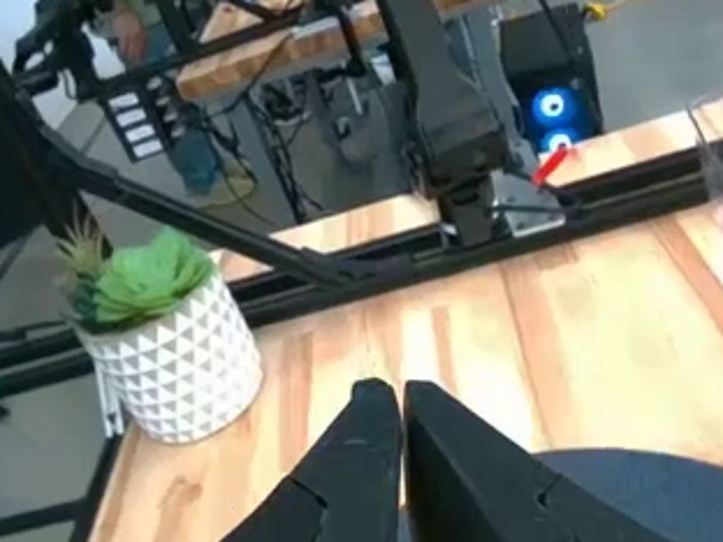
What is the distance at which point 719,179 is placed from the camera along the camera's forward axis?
654 millimetres

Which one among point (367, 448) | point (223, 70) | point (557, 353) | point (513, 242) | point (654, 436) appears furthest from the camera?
point (223, 70)

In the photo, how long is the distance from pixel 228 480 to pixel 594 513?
570 millimetres

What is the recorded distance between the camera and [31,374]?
81.9 centimetres

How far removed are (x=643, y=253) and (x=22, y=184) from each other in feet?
1.82

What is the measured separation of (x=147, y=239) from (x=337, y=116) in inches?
97.73

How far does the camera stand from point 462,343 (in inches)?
25.56

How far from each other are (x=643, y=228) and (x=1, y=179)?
10.411 feet

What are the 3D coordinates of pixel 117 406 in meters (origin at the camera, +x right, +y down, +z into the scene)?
(-0.231, 0.128, 0.702)

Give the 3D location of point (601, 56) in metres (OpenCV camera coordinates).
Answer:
(0.960, -0.859, 3.070)

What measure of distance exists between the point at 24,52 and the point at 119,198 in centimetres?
116.5

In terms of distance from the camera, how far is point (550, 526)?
6.5cm

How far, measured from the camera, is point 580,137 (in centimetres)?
207.4

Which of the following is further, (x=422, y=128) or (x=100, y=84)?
(x=100, y=84)

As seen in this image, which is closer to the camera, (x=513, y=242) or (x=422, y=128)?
(x=422, y=128)

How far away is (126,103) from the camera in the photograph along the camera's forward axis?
177.9 centimetres

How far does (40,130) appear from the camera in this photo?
0.66 m

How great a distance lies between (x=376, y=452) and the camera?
0.08 metres

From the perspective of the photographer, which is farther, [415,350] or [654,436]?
[415,350]

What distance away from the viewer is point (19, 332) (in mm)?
883

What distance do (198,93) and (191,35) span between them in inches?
8.69

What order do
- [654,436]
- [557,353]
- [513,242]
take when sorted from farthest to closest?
[513,242] > [557,353] > [654,436]

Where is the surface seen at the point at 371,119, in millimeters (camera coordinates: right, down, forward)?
(40, -617, 3094)
